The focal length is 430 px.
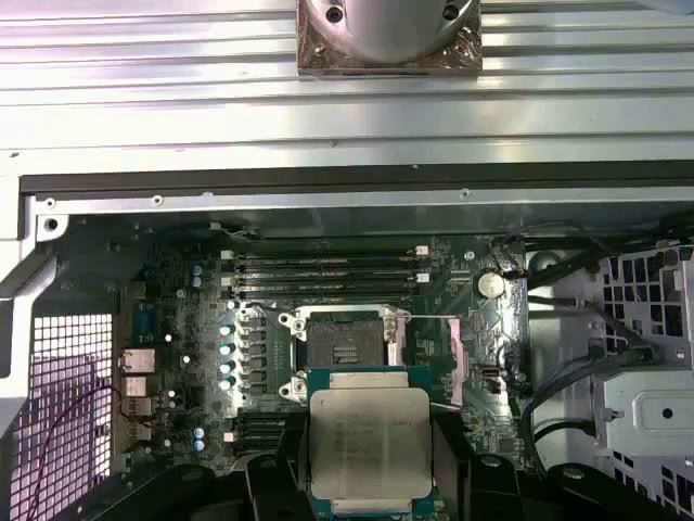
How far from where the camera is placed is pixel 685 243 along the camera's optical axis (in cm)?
26.8

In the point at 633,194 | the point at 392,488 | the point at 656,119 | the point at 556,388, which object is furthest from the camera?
the point at 656,119

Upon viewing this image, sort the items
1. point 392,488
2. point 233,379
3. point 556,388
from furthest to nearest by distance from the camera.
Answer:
point 233,379 > point 556,388 > point 392,488

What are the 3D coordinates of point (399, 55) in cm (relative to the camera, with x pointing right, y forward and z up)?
(4.7, 36.0, 17.6)

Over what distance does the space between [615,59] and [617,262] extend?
18.3cm

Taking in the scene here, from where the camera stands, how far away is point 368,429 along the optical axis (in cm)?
15.3

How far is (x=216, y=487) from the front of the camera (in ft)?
0.348

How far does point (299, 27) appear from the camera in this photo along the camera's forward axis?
14.80 inches

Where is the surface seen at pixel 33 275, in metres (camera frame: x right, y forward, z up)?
(-0.157, 0.214, -0.005)

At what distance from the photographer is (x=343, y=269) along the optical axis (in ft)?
1.114

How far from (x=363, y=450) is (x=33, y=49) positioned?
1.466 feet

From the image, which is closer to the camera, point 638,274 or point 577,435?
point 638,274

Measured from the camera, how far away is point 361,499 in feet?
0.496

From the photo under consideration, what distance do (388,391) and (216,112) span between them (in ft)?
1.031

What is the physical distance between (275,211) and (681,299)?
0.819 feet

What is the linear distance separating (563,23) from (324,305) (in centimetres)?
32.1

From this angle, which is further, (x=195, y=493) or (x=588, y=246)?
(x=588, y=246)

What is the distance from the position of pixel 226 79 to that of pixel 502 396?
1.162ft

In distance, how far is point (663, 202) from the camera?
19.7cm

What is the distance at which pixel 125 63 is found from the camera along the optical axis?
381mm

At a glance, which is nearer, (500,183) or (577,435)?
(500,183)

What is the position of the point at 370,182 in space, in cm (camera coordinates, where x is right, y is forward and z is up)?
(1.2, 19.4, 3.7)

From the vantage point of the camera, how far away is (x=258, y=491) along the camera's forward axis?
9.8 cm
